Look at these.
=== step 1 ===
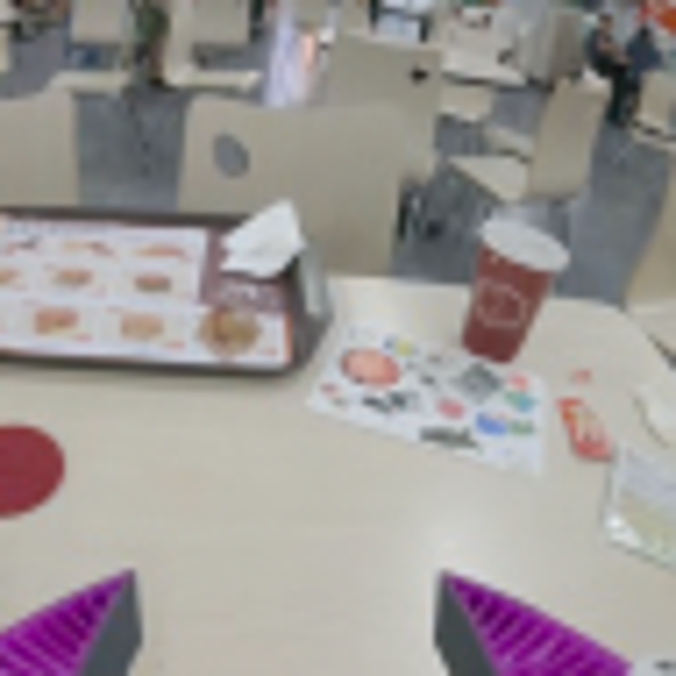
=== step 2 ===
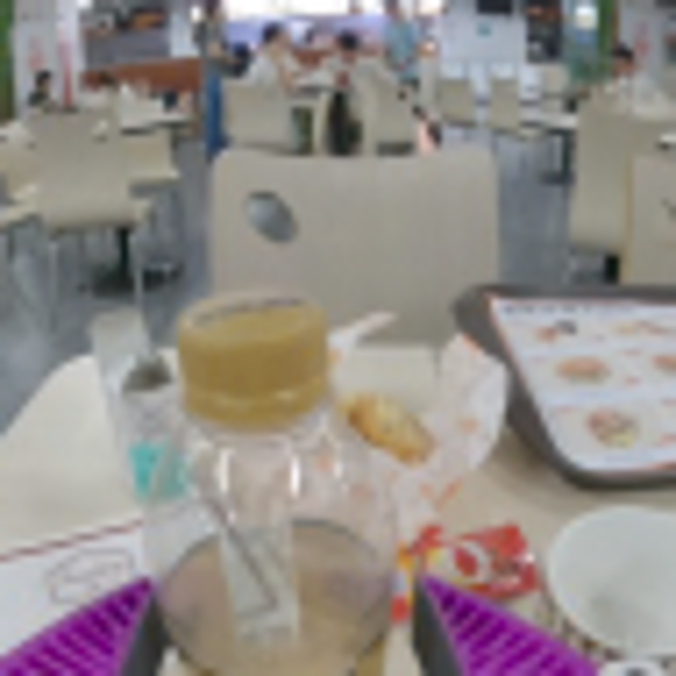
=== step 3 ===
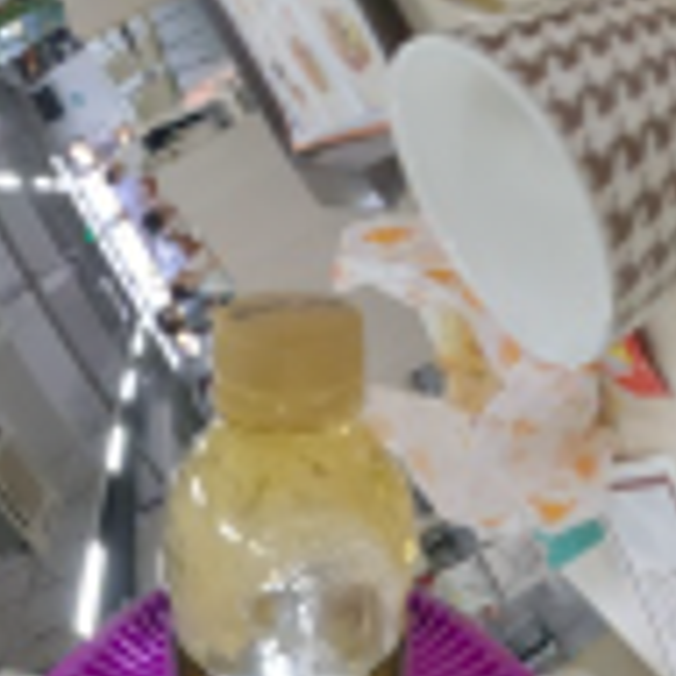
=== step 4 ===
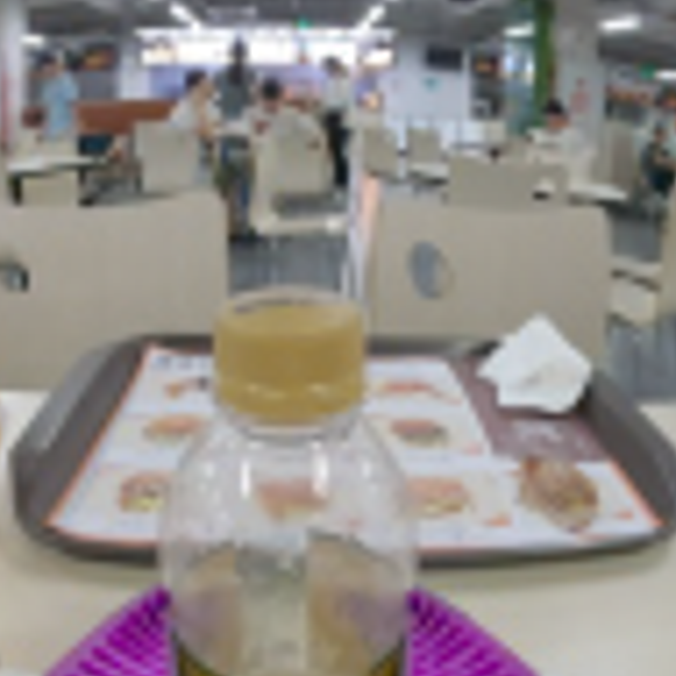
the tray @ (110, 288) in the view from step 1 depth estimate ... 60.2 cm
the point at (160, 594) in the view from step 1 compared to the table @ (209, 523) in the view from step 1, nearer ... The point at (160, 594) in the view from step 1
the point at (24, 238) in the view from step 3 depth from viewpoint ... 695.8 cm
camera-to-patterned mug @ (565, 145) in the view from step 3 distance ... 9.6 cm
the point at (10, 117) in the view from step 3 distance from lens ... 675.9 cm
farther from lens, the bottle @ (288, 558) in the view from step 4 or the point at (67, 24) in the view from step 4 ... The point at (67, 24) in the view from step 4
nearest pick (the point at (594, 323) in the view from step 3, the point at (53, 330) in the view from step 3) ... The point at (594, 323) in the view from step 3
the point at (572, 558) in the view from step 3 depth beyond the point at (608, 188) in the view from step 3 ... 21.9 cm
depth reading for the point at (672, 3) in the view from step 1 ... 627.9 cm
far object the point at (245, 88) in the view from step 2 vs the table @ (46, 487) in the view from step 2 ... The point at (245, 88) in the view from step 2
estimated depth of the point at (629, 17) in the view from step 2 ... 559.5 cm
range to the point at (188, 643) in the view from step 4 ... 10.6 cm
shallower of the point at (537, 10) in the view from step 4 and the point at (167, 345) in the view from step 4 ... The point at (167, 345) in the view from step 4
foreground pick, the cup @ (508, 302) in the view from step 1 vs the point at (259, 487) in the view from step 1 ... The point at (259, 487) in the view from step 1
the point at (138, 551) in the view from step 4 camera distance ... 28.9 cm
